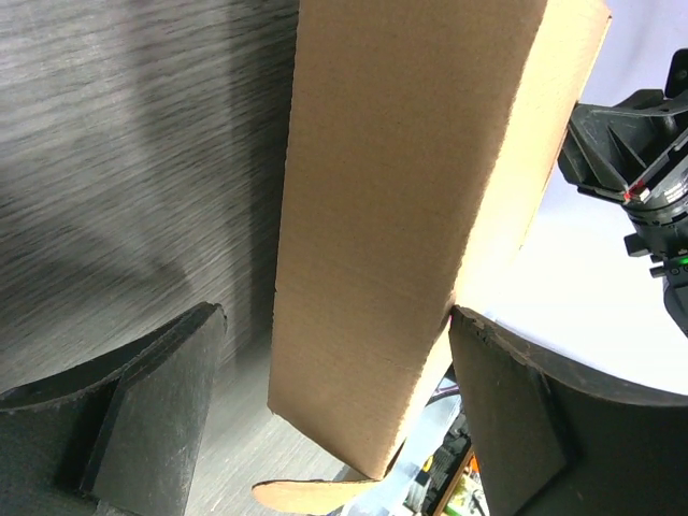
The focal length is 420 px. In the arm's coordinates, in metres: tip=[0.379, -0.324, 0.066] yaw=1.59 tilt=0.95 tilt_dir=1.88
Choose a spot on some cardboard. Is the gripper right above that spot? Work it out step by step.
Cardboard: pixel (431, 106)
Where the gripper would land: (316, 302)
Gap right in the picture ≈ 0.015 m
Gap up in the picture ≈ 0.071 m
Picture right, in the arm's axes = (cos(yaw), sin(yaw)) = (cos(1.59), sin(1.59)) = (-0.019, 1.000)
Picture up, in the arm's axes = (-sin(yaw), cos(yaw)) = (-1.000, -0.019)
Move = gap right · picture right + gap up · picture up = 0.015 · (-0.019, 1.000) + 0.071 · (-1.000, -0.019) = (-0.071, 0.014) m
Goal = tip + move = (0.379, -0.324) + (-0.071, 0.014) = (0.308, -0.310) m
Length of the move = √((-0.071)² + 0.014²) = 0.072 m
Lined up (within 0.02 m)? 0.072 ≥ 0.02, so no
